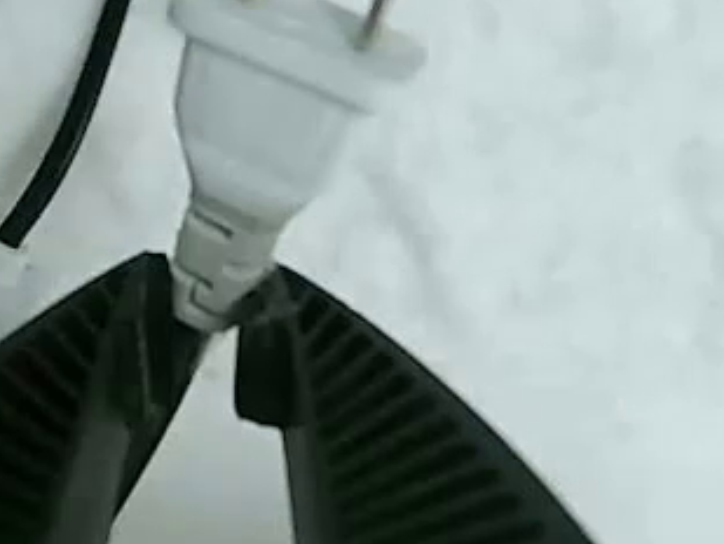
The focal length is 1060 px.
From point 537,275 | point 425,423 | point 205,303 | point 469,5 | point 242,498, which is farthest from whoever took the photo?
point 242,498

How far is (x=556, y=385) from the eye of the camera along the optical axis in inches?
9.60

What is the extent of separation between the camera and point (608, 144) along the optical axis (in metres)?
0.212

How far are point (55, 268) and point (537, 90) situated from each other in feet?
0.348

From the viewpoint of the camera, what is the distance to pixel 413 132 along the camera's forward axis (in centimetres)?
20.9

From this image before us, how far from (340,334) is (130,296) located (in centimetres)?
2.5

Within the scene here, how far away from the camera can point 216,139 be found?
11.7 cm

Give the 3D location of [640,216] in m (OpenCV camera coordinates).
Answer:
(0.055, -0.011, 0.221)

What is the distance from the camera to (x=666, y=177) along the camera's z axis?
0.709ft

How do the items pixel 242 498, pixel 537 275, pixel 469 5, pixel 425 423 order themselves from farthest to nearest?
pixel 242 498, pixel 537 275, pixel 469 5, pixel 425 423

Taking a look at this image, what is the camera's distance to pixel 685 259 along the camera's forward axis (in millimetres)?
227

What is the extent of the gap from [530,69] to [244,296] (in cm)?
9.5

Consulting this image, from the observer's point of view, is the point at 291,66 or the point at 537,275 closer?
the point at 291,66

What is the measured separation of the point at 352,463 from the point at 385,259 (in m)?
0.124

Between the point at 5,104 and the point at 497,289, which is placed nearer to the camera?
the point at 5,104

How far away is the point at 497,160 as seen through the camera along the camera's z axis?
0.213 meters

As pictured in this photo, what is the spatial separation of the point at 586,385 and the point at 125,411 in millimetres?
148

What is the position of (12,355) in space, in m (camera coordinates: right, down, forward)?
(-0.036, 0.009, 0.109)

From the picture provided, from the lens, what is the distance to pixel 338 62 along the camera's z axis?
109 mm

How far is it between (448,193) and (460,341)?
3.6 centimetres

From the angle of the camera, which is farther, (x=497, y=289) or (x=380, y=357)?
(x=497, y=289)

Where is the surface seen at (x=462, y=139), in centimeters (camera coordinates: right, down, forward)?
(2.0, -2.6, 21.0)

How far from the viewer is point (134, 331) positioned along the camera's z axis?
0.119 meters
